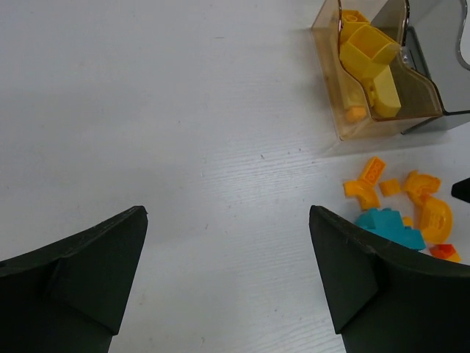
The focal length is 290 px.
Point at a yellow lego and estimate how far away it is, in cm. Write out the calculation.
Location: (391, 187)
Endpoints: (381, 190), (399, 184)
Apparent span = sqrt((399 - 381)**2 + (190 - 184)**2) = 19 px
True span ~ 2.1 cm
Distance from the camera = focal length * true span / apparent span = 290 * 2.1 / 19 = 32.1 cm
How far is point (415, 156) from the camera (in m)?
0.337
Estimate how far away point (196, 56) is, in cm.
31.7
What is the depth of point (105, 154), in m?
0.276
